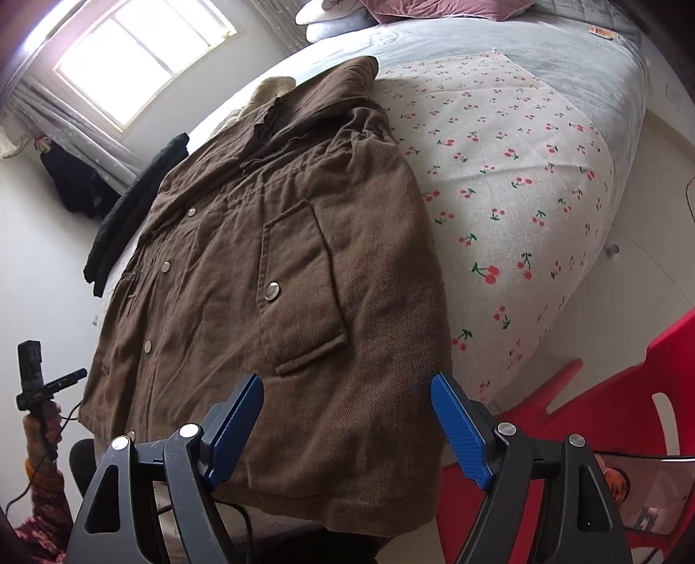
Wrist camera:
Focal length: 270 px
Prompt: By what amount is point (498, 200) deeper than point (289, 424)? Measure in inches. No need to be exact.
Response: around 1 inch

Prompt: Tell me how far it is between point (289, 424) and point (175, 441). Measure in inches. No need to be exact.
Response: around 3 inches

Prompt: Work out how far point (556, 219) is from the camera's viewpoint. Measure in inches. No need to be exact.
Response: around 6 inches

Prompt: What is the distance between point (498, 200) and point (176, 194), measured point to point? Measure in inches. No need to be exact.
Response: around 21 inches

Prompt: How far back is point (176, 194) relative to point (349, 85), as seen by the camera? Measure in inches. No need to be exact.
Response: around 7 inches

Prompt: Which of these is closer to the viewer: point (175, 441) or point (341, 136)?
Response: point (175, 441)

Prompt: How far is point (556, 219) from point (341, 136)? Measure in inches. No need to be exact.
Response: around 8 inches

